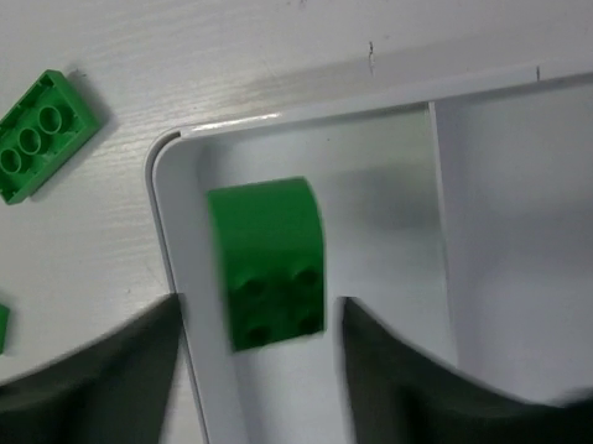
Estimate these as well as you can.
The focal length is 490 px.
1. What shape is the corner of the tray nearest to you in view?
Rounded
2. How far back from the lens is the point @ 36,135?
230 millimeters from the camera.
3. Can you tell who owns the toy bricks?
No, I can't tell who owns them from what I see.
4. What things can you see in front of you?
Green toy bricks, a white divided tray, a pale surface and dark gripper fingers
